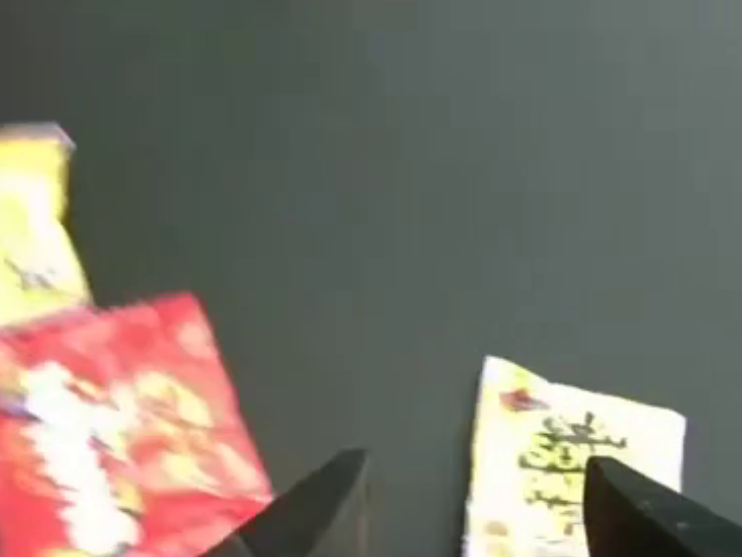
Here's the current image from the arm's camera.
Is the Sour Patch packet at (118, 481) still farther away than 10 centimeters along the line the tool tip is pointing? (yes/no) No.
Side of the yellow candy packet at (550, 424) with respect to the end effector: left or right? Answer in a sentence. In this image, the yellow candy packet at (550, 424) sits on the gripper's right.
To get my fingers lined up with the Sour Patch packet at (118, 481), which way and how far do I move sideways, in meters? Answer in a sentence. The left/right gap between the gripper fingers and the Sour Patch packet at (118, 481) measures 0.098 meters to the left.
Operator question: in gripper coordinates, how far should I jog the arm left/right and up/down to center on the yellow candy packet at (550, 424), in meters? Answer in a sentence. The alignment correction needed for the yellow candy packet at (550, 424) in the gripper's frame is 0.032 meters to the right and 0.040 meters down.
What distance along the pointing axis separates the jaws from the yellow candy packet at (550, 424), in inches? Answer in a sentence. In the gripper's forward direction, the gap from the tips to the yellow candy packet at (550, 424) measures 4.1 inches.
